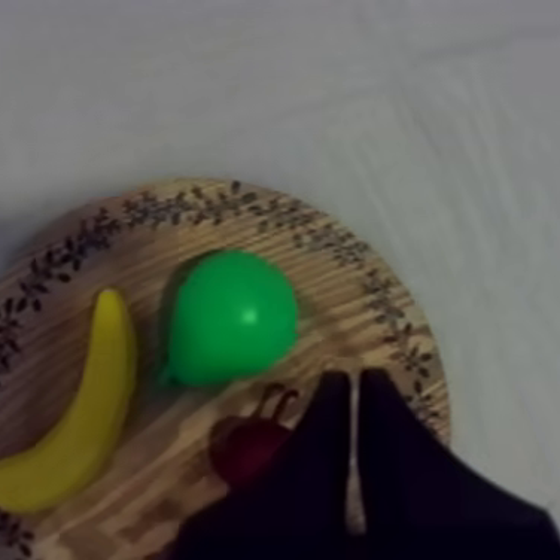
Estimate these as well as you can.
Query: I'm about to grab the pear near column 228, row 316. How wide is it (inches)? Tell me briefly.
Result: Something like 2.7 inches.
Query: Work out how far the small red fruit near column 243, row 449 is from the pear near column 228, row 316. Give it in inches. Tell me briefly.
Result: About 3.1 inches.
